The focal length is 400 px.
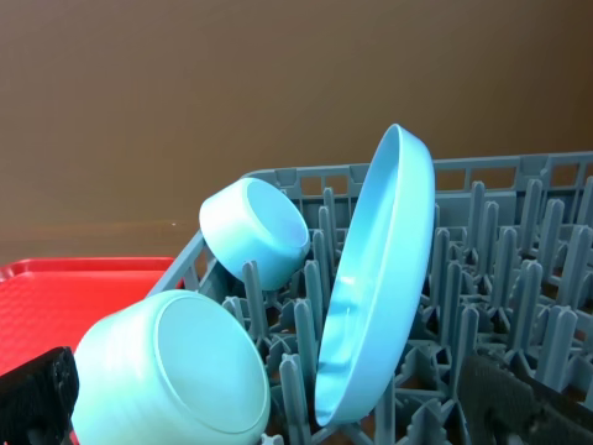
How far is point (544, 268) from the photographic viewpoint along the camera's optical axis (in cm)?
40.9

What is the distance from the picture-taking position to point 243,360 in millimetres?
244

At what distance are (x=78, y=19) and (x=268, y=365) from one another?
0.530m

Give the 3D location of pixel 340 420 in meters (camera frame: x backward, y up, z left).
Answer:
(-0.193, -0.095, -0.021)

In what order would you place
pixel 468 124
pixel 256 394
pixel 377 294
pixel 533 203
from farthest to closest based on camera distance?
pixel 468 124 > pixel 533 203 > pixel 256 394 > pixel 377 294

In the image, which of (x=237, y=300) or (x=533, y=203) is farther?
(x=533, y=203)

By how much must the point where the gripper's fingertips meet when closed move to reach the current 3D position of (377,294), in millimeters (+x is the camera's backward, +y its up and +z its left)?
(-74, 5, -40)

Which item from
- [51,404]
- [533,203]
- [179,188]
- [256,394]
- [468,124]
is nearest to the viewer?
[51,404]

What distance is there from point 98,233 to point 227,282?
36.5 cm

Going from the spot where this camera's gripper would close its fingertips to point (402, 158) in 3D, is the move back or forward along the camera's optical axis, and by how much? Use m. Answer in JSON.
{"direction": "forward", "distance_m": 0.107}

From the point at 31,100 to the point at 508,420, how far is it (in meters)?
0.715

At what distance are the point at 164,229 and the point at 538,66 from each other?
0.564 m

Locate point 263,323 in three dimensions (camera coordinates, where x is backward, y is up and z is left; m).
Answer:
(-0.355, -0.089, 0.030)

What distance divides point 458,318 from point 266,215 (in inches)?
7.10

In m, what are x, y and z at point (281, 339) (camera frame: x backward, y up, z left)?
(-0.325, -0.095, 0.013)

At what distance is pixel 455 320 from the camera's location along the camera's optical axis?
31.8 centimetres

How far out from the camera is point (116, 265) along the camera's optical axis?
20.28 inches

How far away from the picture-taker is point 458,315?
1.039ft

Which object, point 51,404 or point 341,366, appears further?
point 341,366

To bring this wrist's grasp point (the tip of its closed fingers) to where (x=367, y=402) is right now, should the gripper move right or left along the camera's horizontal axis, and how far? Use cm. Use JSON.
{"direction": "right", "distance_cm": 4.0}

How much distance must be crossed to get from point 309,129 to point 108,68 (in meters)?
0.304

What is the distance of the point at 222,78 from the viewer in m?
0.553

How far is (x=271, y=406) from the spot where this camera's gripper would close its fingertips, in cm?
18.5

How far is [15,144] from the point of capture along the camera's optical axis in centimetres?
62.0

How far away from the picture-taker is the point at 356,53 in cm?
52.8

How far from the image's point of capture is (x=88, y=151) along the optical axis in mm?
616

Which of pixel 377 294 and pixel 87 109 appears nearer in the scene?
pixel 377 294
